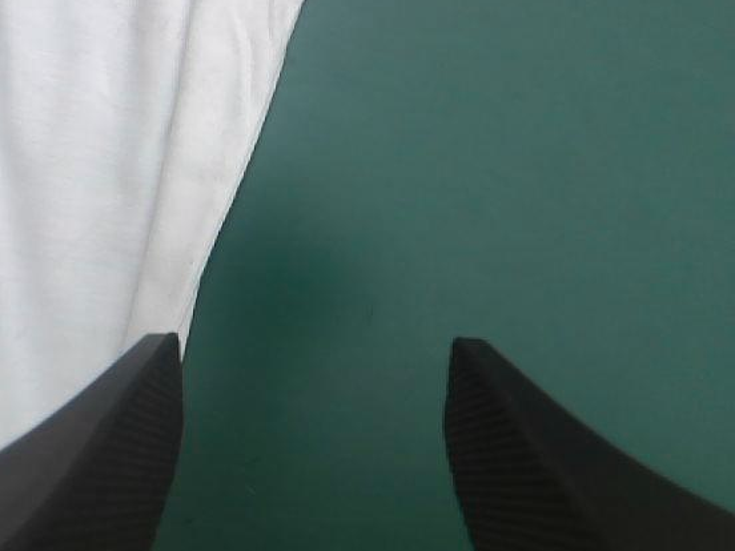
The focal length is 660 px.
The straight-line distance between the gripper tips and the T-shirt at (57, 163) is 7 inches.
